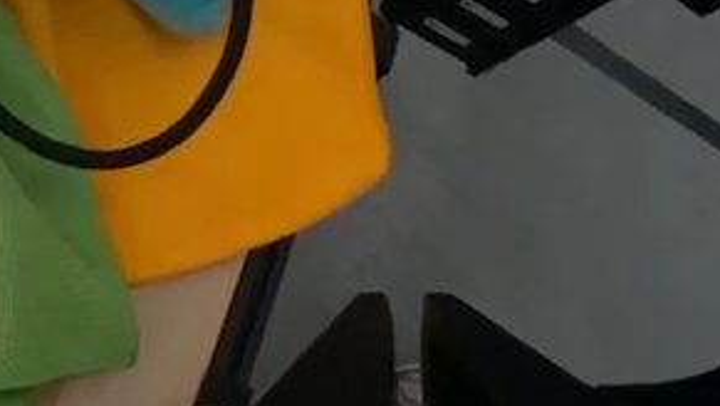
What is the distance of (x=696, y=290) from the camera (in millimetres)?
1805

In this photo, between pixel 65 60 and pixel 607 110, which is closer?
pixel 65 60

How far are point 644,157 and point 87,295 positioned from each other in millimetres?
1693

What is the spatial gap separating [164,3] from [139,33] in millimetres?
32

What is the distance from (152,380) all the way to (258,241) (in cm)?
8.1

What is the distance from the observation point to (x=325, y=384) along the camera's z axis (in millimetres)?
75

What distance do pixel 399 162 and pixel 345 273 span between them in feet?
0.813

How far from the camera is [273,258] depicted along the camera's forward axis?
0.399 meters

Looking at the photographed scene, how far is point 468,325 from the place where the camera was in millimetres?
92

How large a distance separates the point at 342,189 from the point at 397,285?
3.333ft

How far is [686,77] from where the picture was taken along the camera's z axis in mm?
1985

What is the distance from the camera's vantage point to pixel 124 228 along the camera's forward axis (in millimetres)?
363

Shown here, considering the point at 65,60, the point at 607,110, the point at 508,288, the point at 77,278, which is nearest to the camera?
the point at 77,278

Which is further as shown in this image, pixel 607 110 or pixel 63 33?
pixel 607 110

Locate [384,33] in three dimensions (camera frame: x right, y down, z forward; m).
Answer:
(0.014, -0.097, 0.459)

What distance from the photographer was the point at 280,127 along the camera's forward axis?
41.1cm

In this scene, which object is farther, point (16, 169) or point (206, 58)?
point (206, 58)

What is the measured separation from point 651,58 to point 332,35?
5.498 ft

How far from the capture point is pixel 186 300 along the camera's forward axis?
0.373 metres

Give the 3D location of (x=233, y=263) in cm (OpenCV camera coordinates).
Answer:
(-6.2, 2.9, 38.9)

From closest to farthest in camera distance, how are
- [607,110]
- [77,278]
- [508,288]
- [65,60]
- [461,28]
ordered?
[77,278], [65,60], [461,28], [508,288], [607,110]

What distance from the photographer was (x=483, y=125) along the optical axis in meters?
1.613

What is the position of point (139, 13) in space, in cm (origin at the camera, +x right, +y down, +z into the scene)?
(-10.8, -9.3, 39.0)
